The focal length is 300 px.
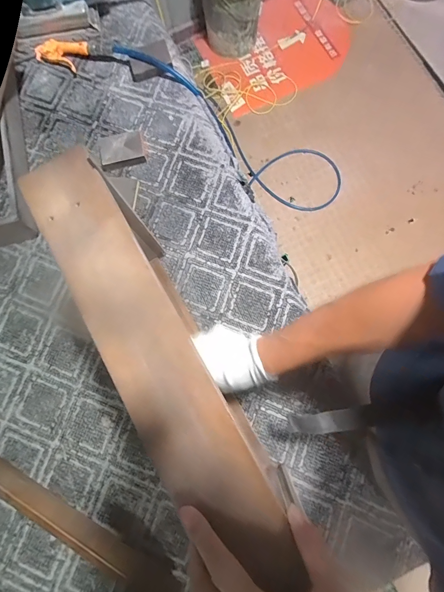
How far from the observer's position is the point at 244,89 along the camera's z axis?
1.660 m

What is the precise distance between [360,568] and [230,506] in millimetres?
506

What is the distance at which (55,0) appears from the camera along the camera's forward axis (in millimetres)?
715

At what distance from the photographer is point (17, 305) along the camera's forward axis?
0.647 meters

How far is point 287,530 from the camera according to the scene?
24.3cm

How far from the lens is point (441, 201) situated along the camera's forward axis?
4.880 ft

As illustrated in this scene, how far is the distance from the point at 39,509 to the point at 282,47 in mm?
2261

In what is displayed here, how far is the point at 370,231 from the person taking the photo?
147.4cm

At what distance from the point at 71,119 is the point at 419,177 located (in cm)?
159.6

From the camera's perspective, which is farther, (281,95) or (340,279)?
(281,95)

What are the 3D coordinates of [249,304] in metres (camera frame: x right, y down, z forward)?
(0.058, 0.017, 0.634)

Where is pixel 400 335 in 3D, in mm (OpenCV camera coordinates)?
(186, 41, 312)

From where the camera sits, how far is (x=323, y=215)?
1.491m

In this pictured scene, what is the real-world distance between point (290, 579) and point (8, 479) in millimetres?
534

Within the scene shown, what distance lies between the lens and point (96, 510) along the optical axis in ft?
1.863

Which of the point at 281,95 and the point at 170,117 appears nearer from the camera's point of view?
the point at 170,117

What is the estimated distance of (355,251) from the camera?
1.465 meters

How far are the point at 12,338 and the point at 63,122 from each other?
53.0 cm

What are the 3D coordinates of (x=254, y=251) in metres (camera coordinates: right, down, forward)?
(0.070, -0.098, 0.653)

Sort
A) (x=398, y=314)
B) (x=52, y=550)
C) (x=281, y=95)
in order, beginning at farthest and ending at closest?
1. (x=281, y=95)
2. (x=52, y=550)
3. (x=398, y=314)

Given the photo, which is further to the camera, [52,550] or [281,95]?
[281,95]

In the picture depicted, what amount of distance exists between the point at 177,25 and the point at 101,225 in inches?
80.07

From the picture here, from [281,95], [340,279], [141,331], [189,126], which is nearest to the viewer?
[141,331]
